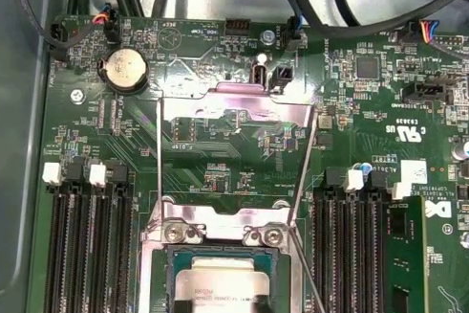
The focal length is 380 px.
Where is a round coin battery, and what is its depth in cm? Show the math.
Position in the image: (123, 70)
Edge pixels: (110, 54), (144, 88)
Size in the image = √((144 - 110)² + (88 - 54)²) = 48 px
Real size ≈ 2.3 cm
Distance from the camera = focal length · real size / size in the image = 380 · 2.3 / 48 = 18.2 cm
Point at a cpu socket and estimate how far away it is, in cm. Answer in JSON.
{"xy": [170, 264], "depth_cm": 17.4}
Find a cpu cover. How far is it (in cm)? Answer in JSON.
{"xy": [236, 99], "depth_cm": 18.8}
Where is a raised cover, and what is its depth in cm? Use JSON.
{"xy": [159, 149], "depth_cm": 18.4}
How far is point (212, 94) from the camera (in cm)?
18.8
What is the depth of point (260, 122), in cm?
18.9
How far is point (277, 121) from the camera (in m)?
0.189
